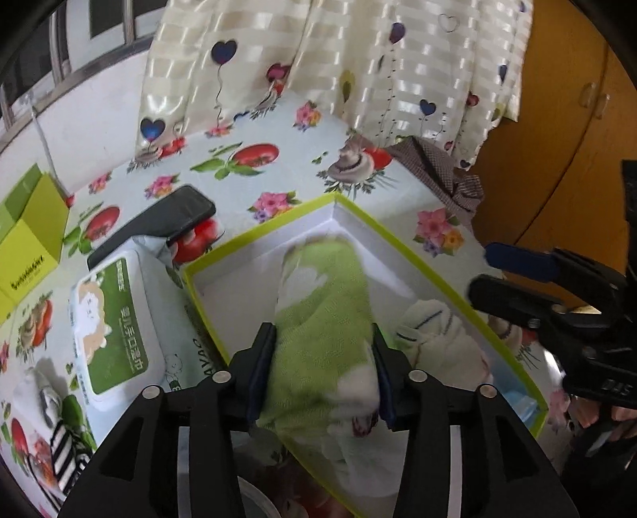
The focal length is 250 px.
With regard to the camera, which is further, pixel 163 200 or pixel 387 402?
pixel 163 200

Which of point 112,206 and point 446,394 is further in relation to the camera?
point 112,206

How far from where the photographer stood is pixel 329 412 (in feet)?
0.253

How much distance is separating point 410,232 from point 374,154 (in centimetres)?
10.6

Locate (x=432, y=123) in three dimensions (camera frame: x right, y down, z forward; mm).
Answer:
(325, -403, 542)

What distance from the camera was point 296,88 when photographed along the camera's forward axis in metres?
0.366

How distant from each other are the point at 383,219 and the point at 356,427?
21.1 cm

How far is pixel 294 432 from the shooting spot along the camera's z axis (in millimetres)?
80

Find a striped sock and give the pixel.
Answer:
(63,450)

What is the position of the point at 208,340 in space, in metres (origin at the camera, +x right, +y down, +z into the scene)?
(-0.070, 0.047, 0.143)

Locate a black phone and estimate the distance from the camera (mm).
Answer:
[159, 223], 223 mm

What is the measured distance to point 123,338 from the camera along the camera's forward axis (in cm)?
9.9

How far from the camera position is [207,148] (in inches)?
13.18

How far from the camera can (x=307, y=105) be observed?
1.031 feet

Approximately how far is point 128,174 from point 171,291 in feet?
1.055

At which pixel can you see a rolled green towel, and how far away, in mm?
(323, 318), 100 mm

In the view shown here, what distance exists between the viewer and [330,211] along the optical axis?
232mm

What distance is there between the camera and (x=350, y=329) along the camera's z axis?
0.095 metres

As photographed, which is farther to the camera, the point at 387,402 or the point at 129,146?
the point at 129,146

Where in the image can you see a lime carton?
(28,239)

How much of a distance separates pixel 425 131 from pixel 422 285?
59.4 centimetres
